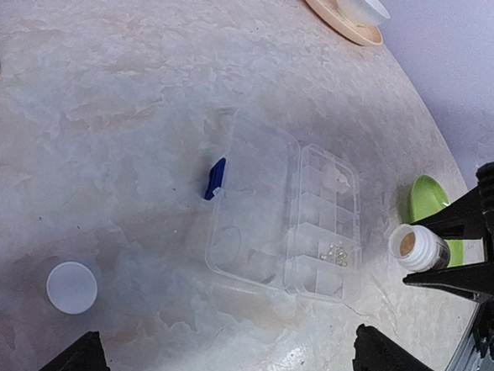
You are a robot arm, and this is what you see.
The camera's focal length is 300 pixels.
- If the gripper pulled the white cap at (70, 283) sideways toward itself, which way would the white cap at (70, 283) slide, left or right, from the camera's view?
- Right
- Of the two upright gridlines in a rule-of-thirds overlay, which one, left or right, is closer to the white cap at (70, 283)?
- Left
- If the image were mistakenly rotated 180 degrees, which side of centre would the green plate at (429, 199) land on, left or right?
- Left
